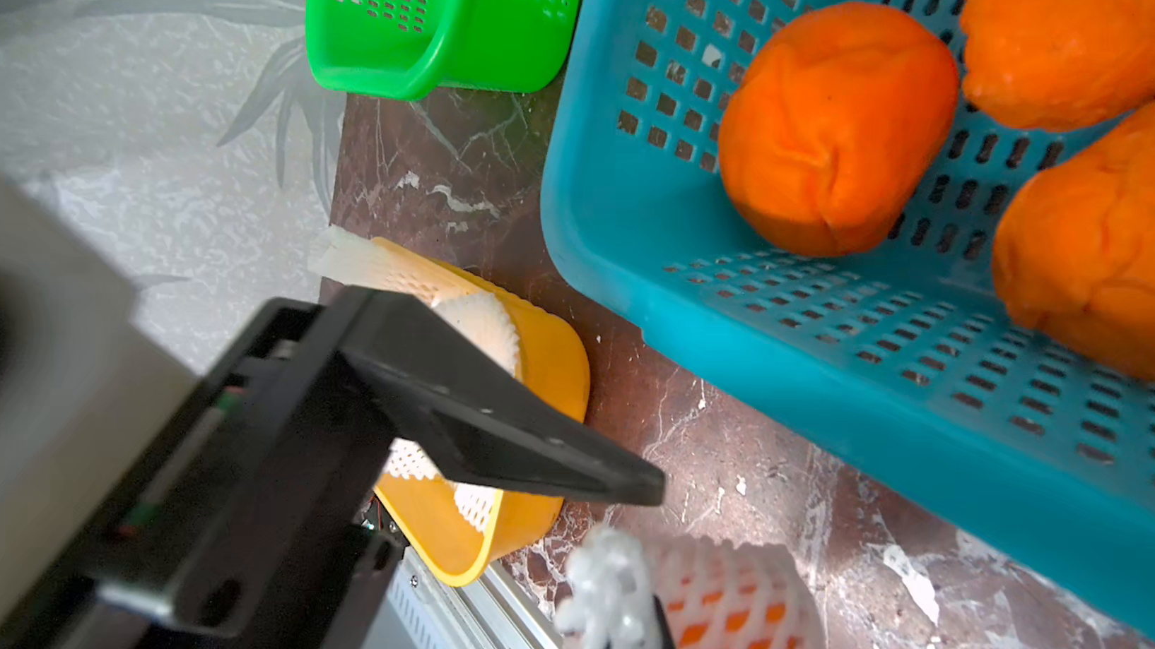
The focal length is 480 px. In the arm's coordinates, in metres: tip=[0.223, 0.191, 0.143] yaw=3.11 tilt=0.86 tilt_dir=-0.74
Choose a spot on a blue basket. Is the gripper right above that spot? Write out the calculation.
Blue basket: pixel (1144, 489)
Where the gripper would land: (845, 488)
Offset right in the image ~ 0.076 m
Offset up in the image ~ 0.026 m
Image right, in the arm's axes = (cos(yaw), sin(yaw)) = (cos(3.11), sin(3.11)) = (-1.000, 0.032)
Image up, in the arm's axes = (-sin(yaw), cos(yaw)) = (-0.032, -1.000)
Move = offset right * image right + offset up * image up = 0.076 * (-1.000, 0.032) + 0.026 * (-0.032, -1.000) = (-0.077, -0.024) m
Goal = tip + move = (0.223, 0.191) + (-0.077, -0.024) = (0.146, 0.167) m
Distance to move = sqrt((-0.077)**2 + (-0.024)**2) = 0.081 m
Lined up (within 0.02 m)? 0.081 >= 0.02, so no
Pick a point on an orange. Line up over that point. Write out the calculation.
Orange: pixel (838, 118)
Where the gripper would land: (845, 488)
Offset right in the image ~ 0.023 m
Offset up in the image ~ 0.111 m
Image right, in the arm's axes = (cos(yaw), sin(yaw)) = (cos(3.11), sin(3.11)) = (-1.000, 0.032)
Image up, in the arm's axes = (-sin(yaw), cos(yaw)) = (-0.032, -1.000)
Move = offset right * image right + offset up * image up = 0.023 * (-1.000, 0.032) + 0.111 * (-0.032, -1.000) = (-0.027, -0.110) m
Goal = tip + move = (0.223, 0.191) + (-0.027, -0.110) = (0.196, 0.081) m
Distance to move = sqrt((-0.027)**2 + (-0.110)**2) = 0.113 m
Lined up to begin with (within 0.02 m)? 0.113 >= 0.02, so no
